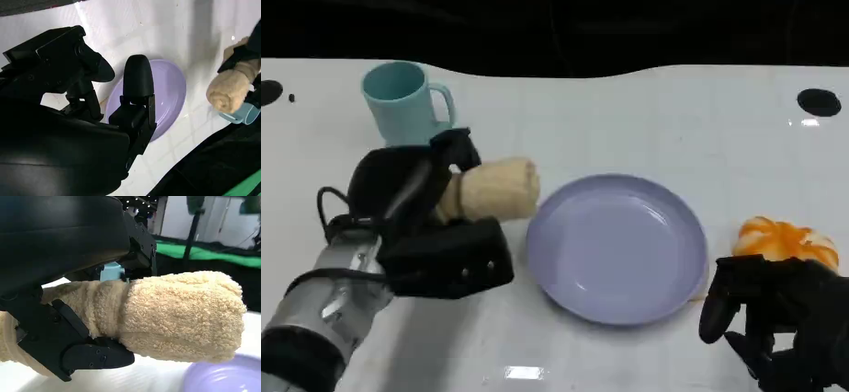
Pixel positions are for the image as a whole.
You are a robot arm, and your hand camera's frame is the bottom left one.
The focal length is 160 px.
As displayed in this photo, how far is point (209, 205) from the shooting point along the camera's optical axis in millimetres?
1564

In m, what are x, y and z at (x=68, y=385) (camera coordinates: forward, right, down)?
(0.172, -0.070, 0.099)

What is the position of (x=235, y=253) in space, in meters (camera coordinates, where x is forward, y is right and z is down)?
(0.844, 0.548, -0.220)

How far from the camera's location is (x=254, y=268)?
0.607 m

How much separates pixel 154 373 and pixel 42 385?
127mm

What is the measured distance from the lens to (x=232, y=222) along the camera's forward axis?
163.3 cm

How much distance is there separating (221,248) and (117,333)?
0.992 meters

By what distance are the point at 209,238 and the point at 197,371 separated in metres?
1.874

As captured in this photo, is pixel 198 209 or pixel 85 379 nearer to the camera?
pixel 85 379

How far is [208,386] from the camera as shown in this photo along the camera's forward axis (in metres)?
0.179

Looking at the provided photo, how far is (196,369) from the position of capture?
7.14 inches

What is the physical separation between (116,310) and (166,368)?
0.497ft

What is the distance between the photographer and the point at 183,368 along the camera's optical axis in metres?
0.210

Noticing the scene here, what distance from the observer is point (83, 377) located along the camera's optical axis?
184mm

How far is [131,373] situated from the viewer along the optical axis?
0.195 m

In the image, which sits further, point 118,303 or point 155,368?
point 155,368
